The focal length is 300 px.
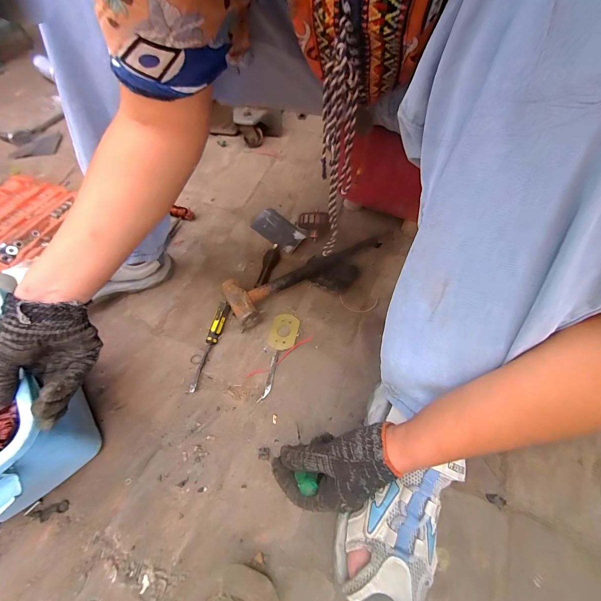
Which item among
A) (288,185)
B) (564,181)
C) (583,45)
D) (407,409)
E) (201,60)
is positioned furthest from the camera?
(288,185)

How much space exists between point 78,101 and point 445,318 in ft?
1.341

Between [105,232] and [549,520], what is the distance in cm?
61.1

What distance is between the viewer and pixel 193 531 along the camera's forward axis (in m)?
0.389

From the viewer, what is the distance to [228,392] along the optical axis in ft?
1.596

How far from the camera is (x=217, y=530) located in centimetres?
38.9

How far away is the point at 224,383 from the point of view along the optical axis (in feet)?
1.621

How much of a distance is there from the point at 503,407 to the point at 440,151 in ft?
0.635

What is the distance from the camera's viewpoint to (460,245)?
194mm

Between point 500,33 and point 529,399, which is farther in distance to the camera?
point 529,399

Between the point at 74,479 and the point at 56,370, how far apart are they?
0.195m

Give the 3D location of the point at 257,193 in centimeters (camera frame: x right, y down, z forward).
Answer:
(-10.9, -26.8, 74.3)

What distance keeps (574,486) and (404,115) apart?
505 mm

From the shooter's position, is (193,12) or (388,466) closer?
(193,12)

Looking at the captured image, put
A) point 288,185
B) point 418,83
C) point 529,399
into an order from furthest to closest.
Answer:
point 288,185
point 529,399
point 418,83

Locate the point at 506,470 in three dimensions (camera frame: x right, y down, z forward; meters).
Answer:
(0.277, 0.228, 0.400)

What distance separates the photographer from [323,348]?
0.519 metres

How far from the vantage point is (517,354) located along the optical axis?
0.231m

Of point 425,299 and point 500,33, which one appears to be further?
point 425,299

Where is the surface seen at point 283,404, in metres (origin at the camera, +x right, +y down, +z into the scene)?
(-0.027, 0.164, 0.466)

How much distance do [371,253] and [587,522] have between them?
19.88 inches

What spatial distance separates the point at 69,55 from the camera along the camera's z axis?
0.274 m

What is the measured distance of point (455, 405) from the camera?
25.8 centimetres
